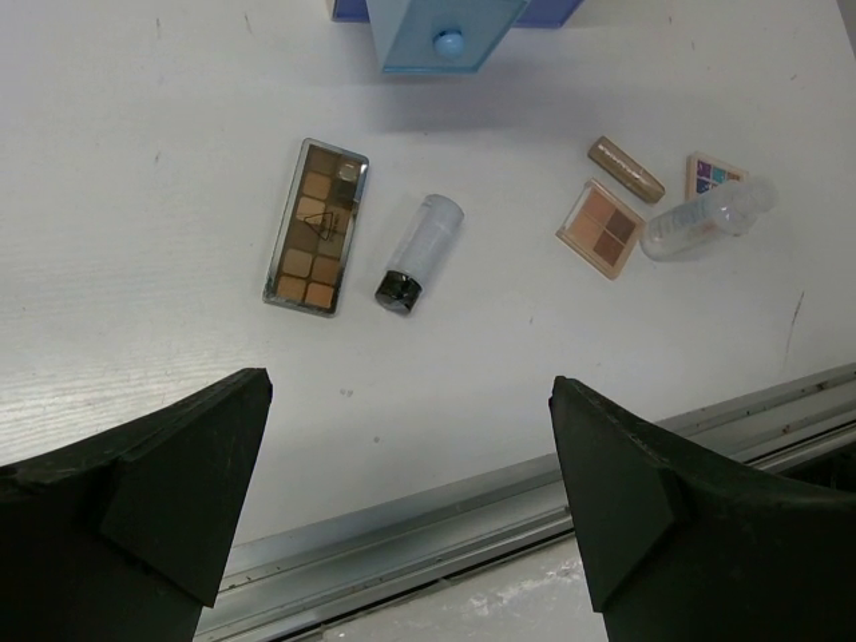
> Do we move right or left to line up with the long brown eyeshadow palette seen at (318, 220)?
Pretty sure it's left.
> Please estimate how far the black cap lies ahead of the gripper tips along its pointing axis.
173 mm forward.
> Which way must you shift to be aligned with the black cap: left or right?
Easy: left.
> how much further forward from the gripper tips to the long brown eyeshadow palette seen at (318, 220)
About 225 mm.
